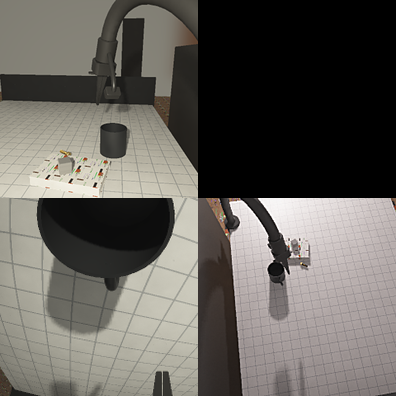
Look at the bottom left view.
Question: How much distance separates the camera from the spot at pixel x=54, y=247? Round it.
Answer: Approx. 14cm.

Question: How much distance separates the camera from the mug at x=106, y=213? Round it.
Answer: Approx. 20cm.

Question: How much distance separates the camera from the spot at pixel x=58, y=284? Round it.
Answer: Approx. 29cm.

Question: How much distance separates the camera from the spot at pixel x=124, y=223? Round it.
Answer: Approx. 21cm.

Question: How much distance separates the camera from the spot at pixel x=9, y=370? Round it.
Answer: Approx. 54cm.

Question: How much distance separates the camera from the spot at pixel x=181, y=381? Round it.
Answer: Approx. 45cm.

